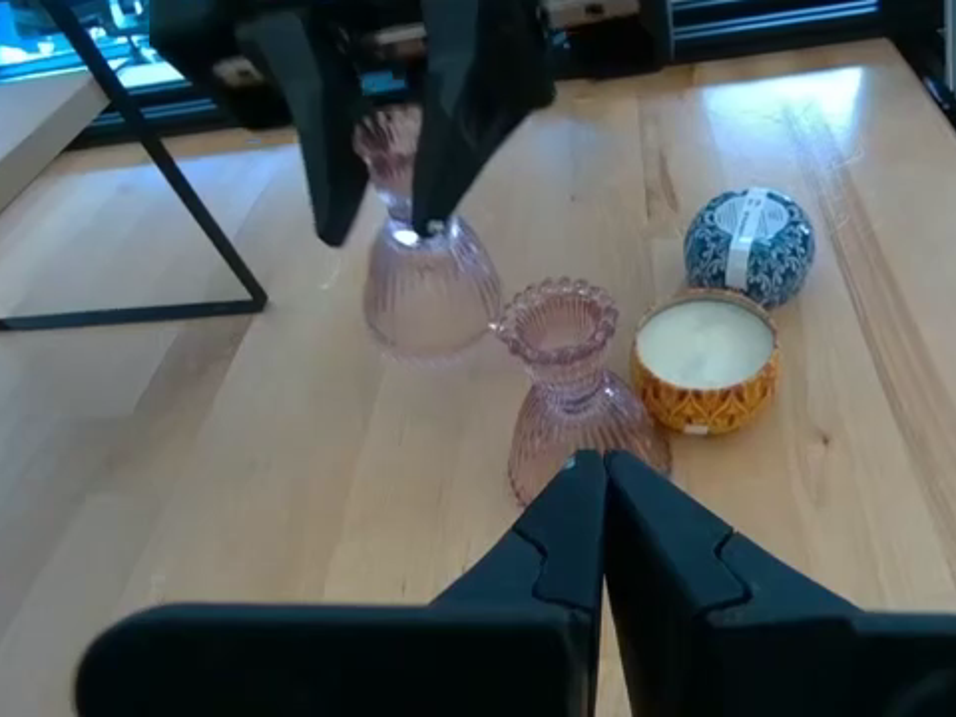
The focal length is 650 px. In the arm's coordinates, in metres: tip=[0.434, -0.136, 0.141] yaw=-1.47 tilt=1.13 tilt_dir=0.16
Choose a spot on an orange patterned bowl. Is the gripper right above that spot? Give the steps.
Orange patterned bowl: pixel (706, 363)
Where the gripper would land: below the image
Offset right in the image ≈ 0.045 m
Offset up in the image ≈ 0.123 m
Image right, in the arm's axes = (cos(yaw), sin(yaw)) = (cos(-1.47), sin(-1.47)) = (0.101, -0.995)
Image up, in the arm's axes = (-sin(yaw), cos(yaw)) = (0.995, 0.101)
Move = offset right · image right + offset up · image up = 0.045 · (0.101, -0.995) + 0.123 · (0.995, 0.101) = (0.127, -0.032) m
Target = tip + move = (0.434, -0.136) + (0.127, -0.032) = (0.561, -0.168) m
Length of the move = √(0.127² + (-0.032)²) = 0.131 m
Lined up (within 0.02 m)? 0.131 ≥ 0.02, so no
